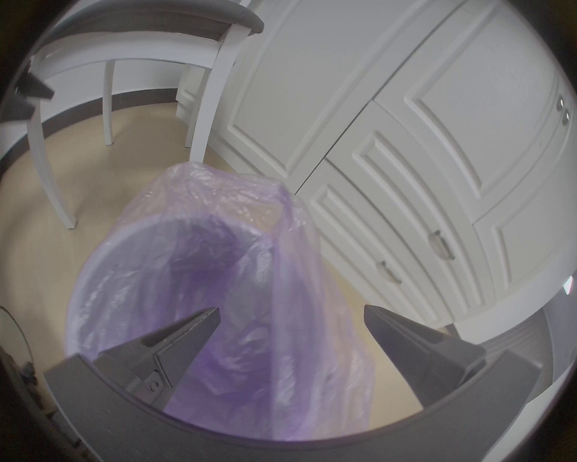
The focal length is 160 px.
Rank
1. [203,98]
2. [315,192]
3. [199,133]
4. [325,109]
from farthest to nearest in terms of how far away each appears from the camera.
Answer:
[315,192], [325,109], [199,133], [203,98]

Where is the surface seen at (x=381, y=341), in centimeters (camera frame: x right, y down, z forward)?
(5.2, 6.2, 6.8)

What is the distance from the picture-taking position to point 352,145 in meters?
0.334

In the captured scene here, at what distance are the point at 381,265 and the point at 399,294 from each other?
0.155 metres

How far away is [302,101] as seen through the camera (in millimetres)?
332

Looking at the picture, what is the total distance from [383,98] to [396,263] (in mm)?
443

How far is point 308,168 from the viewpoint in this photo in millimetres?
425

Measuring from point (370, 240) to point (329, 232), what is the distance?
0.424 feet

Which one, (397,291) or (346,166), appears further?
(397,291)

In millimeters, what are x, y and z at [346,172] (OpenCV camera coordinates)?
(150, -151, 375)

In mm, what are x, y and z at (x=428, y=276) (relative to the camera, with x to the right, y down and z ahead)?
(433, 141, 374)

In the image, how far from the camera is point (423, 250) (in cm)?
35.0

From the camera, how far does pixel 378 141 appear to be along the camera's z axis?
29.7 cm

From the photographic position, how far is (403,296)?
45.5 centimetres

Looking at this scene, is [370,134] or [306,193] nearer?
[370,134]

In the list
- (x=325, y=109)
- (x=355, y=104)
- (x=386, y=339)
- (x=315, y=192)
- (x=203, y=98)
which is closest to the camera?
(x=386, y=339)

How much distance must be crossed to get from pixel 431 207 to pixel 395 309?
425 mm

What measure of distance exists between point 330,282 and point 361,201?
10.93 inches

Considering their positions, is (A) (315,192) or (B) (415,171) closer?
(B) (415,171)

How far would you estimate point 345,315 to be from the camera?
1.442 ft

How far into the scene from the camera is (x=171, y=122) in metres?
0.543

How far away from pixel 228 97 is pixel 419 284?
0.898 m

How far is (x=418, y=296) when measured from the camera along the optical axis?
1.386ft
